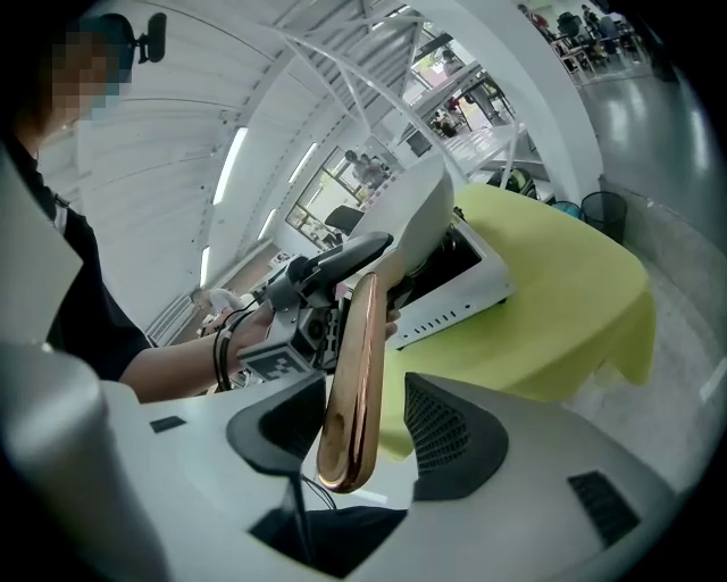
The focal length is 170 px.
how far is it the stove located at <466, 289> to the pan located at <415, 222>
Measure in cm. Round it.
11 centimetres
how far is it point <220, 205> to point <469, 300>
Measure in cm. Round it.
412 centimetres
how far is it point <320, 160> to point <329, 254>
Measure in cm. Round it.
577 centimetres
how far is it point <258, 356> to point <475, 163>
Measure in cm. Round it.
113 centimetres
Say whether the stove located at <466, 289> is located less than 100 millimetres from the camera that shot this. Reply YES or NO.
NO
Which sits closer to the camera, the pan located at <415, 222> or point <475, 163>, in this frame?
the pan located at <415, 222>
